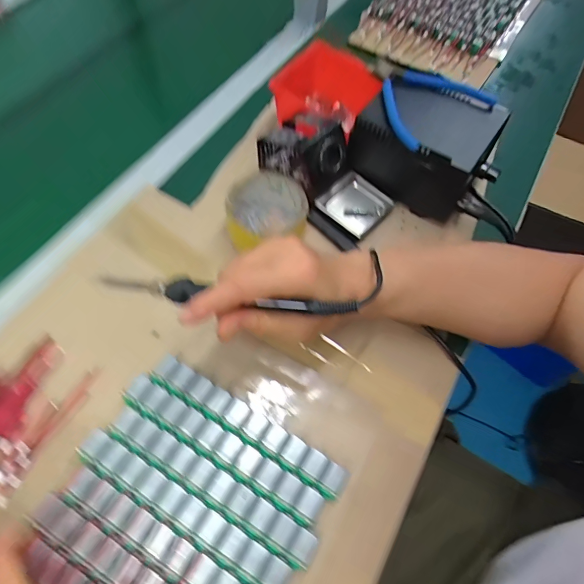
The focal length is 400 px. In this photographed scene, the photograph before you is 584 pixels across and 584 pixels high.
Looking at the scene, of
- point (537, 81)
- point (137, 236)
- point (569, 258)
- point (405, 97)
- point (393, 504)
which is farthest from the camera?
point (537, 81)

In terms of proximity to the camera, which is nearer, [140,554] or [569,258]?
[140,554]

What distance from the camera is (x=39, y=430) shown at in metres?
0.346

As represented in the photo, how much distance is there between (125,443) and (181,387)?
62 mm

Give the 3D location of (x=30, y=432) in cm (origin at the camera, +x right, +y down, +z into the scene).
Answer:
(-22.6, 12.2, 34.3)

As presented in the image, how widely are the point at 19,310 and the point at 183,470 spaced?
0.764 feet

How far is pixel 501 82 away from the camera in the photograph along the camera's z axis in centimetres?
59.1

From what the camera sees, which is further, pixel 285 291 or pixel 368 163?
pixel 368 163

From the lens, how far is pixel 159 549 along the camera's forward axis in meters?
0.301

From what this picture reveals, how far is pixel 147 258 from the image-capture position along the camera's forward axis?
1.403 feet

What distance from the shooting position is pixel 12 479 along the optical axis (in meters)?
0.327

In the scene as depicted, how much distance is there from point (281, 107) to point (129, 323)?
1.044 feet

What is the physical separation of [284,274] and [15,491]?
11.04 inches

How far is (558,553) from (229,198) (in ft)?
1.336

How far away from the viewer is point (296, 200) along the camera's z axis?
448mm

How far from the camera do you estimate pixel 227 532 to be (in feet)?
1.011

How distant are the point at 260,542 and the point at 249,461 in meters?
0.058

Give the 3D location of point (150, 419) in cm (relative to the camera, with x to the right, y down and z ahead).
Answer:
(-12.1, 10.9, 34.2)

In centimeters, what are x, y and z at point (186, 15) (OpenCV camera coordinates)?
(-17.2, -45.0, 64.9)

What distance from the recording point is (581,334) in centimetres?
36.7

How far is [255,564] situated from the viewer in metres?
0.300

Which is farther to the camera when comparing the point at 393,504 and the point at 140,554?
the point at 393,504

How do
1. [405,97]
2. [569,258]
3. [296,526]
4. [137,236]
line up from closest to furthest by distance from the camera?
1. [296,526]
2. [569,258]
3. [137,236]
4. [405,97]
